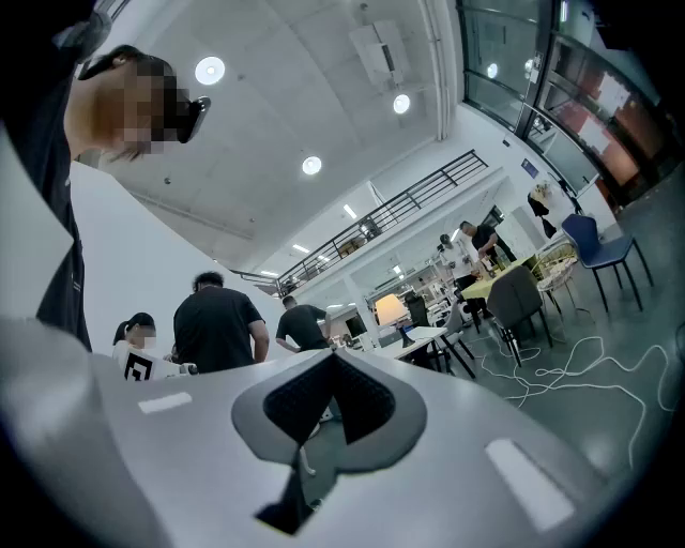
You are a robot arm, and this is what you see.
larger camera distance the spot at pixel (210, 178) or the lamp at (391, 311) ... spot at pixel (210, 178)
shallower of the spot at pixel (236, 264) and the spot at pixel (441, 226) ... spot at pixel (441, 226)
depth to the spot at pixel (460, 365) (meters) ... 1.5
farther-by the spot at pixel (370, 154) vs the spot at pixel (424, 206) (meters) ... 0.7
the spot at pixel (410, 158) depth value (meters) ... 4.2
the spot at pixel (441, 226) to the lamp at (391, 311) straight line (meters) ... 4.0
